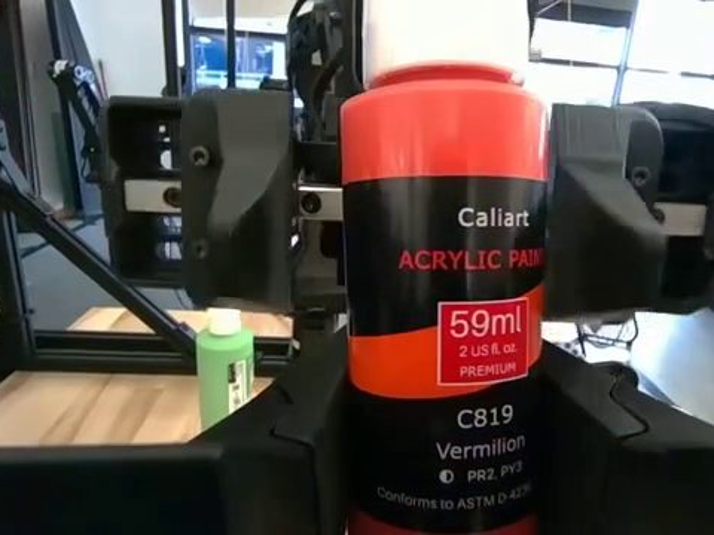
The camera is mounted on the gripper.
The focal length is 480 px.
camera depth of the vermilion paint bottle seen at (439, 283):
2.8 in.
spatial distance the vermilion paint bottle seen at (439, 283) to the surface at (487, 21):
1.6 in.
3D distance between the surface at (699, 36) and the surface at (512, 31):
225.4 in.
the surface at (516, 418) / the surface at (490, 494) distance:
0.5 in.
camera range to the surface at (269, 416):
2.6 in.
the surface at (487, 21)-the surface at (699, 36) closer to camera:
The surface at (487, 21).
